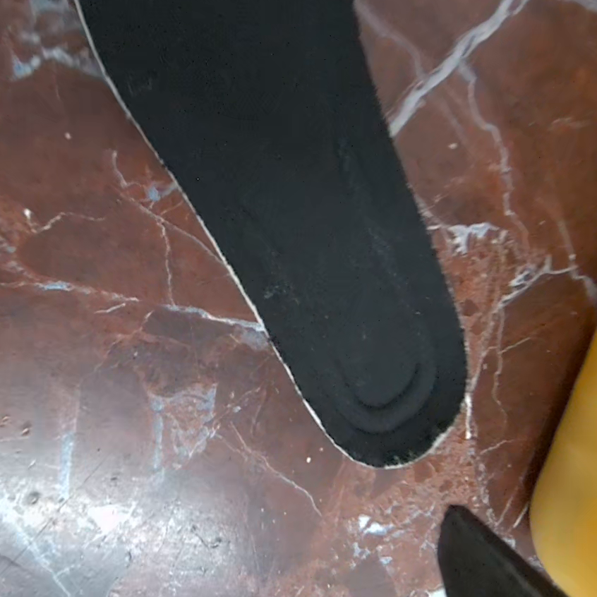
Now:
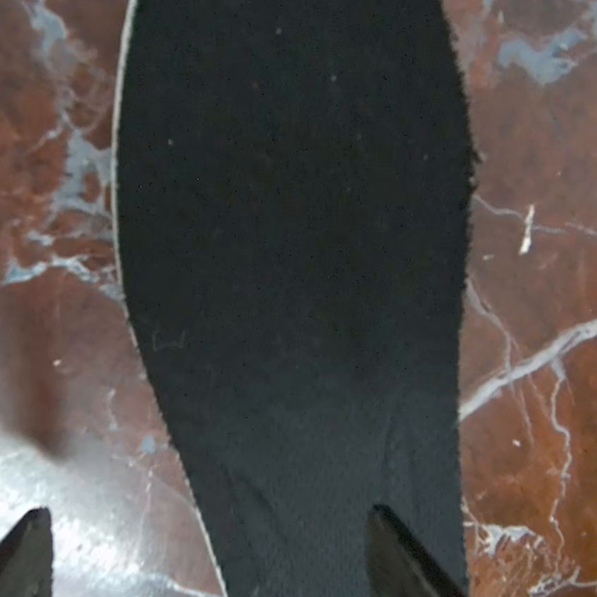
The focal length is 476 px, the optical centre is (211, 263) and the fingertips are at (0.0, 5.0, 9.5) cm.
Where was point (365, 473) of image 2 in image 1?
[327, 176]
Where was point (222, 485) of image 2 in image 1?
[215, 203]
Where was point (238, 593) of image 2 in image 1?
[255, 297]
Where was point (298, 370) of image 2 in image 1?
[246, 94]
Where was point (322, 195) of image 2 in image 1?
out of view
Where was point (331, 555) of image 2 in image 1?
[323, 258]
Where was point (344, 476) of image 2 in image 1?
[310, 181]
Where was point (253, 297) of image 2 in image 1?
[194, 43]
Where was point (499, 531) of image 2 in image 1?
[464, 230]
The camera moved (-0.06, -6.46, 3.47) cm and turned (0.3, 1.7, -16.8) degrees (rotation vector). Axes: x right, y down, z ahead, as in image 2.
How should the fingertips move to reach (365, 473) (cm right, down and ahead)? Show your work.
Same point in image 1: (327, 176)
Lens distortion: small
Corrected for the turn = (327, 176) rotated by (-0.3, -1.7, 16.8) degrees = (332, 214)
Parallax in y = 214 - 473 = -259 px
Pixels from centre = 214 - 263 = -49 px
Depth = (focal length * move down - pixels from centre * move ahead) / parallax = (476 * (-6.46) - (-49) * 3.47) / (-259) = (-3074.96 - (-170.03)) / (-259) = -2904.93 / (-259) = 11.2 cm
Right of the camera: about 3.6 cm
Down from the camera: about 4.6 cm
Offset = (right, down, depth) - fingertips = (3.6, 4.6, 11.2) - (0.0, 5.0, 9.5) = (3.6, -0.4, 1.7) cm
Would the fingertips close on that exact spot? no
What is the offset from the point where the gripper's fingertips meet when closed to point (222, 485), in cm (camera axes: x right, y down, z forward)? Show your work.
Same point in image 1: (215, 203)
Lens distortion: small
Corrected for the turn = (215, 203) rotated by (-0.3, -1.7, 16.8) degrees = (218, 207)
Parallax in y = 207 - 485 = -278 px
Pixels from centre = 207 - 263 = -56 px
Depth = (focal length * move down - pixels from centre * move ahead) / parallax = (476 * (-6.46) - (-56) * 3.47) / (-278) = (-3074.96 - (-194.32)) / (-278) = -2880.64 / (-278) = 10.4 cm
Right of the camera: about 0.2 cm
Down from the camera: about 4.5 cm
Offset = (right, down, depth) - fingertips = (0.2, 4.5, 10.4) - (0.0, 5.0, 9.5) = (0.2, -0.5, 0.9) cm
Would the fingertips close on that exact spot? maybe
